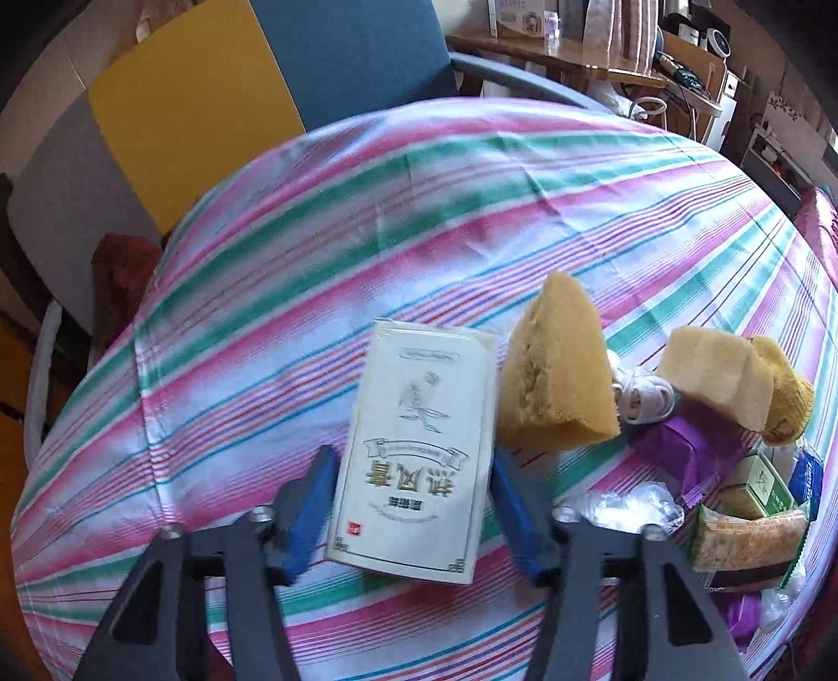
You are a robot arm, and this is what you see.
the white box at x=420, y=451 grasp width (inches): 2.1
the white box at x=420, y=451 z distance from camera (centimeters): 11.1
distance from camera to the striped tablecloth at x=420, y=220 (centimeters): 20.0
